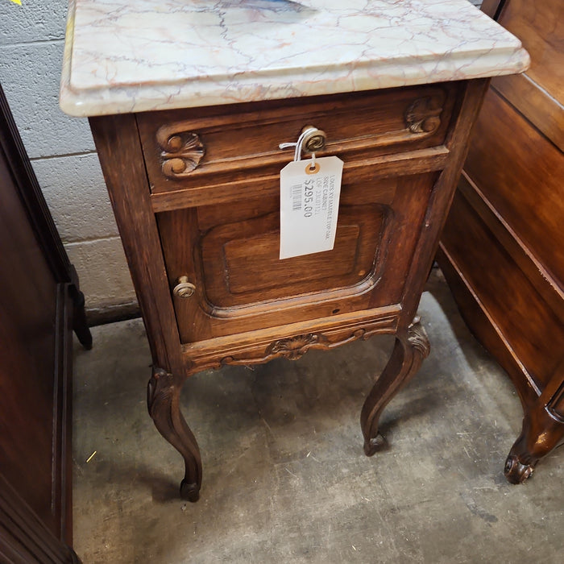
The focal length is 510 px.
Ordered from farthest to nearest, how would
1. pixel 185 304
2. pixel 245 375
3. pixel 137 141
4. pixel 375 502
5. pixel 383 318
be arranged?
pixel 245 375 > pixel 375 502 > pixel 383 318 > pixel 185 304 > pixel 137 141

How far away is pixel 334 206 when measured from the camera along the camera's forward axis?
0.64 m

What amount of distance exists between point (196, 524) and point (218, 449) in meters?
0.16

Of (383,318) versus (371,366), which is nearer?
(383,318)

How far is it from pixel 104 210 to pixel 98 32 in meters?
0.66

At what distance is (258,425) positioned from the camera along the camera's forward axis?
1.18 meters

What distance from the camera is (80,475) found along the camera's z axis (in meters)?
1.10

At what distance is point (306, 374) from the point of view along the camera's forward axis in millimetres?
1284

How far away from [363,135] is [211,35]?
0.20 m

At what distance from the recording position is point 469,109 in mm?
589

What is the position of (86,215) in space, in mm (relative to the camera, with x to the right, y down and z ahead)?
(-442, -150, 1161)

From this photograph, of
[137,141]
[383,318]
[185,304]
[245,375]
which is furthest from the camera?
[245,375]

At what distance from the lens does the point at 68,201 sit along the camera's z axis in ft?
3.71

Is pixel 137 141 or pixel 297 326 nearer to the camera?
pixel 137 141

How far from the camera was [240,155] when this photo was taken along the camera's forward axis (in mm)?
561

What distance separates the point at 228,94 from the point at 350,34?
0.17 metres

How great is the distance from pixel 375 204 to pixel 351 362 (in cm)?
71

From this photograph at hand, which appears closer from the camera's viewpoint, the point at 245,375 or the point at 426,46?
the point at 426,46

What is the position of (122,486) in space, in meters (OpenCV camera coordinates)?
(-0.33, 0.43, 1.08)

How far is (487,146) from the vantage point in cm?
97

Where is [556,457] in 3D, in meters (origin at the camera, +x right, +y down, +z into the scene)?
(0.61, 0.39, 1.15)

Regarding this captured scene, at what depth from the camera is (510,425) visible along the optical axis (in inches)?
46.9

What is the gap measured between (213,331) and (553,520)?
0.82 meters
